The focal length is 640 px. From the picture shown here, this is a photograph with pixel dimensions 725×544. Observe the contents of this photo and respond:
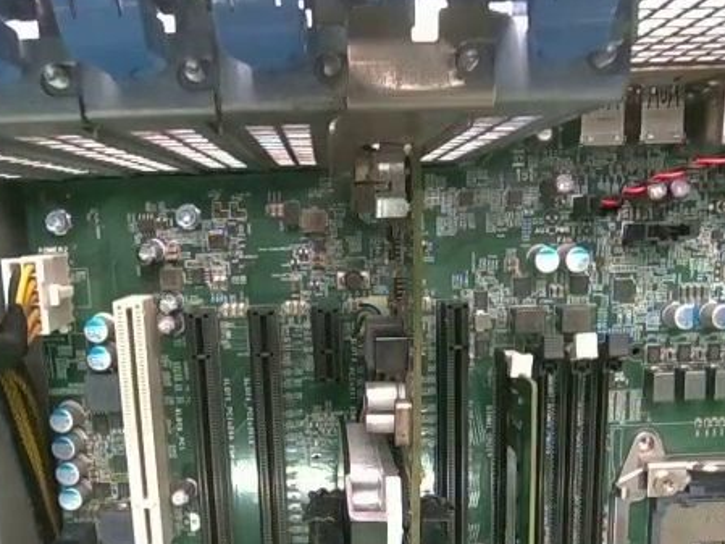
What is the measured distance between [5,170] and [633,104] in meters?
0.176

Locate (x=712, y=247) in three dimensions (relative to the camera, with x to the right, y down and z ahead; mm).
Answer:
(116, -8, 215)

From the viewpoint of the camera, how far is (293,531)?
0.214 m

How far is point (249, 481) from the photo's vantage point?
0.212m

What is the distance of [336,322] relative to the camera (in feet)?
0.656

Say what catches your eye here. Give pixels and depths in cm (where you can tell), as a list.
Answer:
- gpu (373, 515)
- green board (226, 252): 20.6 cm

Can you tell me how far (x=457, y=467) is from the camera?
0.211 m

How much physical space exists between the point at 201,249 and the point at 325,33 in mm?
122

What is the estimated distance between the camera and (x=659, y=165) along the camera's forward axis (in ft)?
0.695

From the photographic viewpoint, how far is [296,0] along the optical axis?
0.084 meters

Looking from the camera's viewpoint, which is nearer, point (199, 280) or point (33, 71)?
point (33, 71)

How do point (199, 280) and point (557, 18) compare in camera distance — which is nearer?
point (557, 18)

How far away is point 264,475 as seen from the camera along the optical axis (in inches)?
8.29

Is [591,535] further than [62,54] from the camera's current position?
Yes

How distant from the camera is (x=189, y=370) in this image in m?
0.205

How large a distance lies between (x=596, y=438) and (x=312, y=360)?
0.100 m

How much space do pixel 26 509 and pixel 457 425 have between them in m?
0.146

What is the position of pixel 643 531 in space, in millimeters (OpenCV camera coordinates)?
(100, 92, 221)
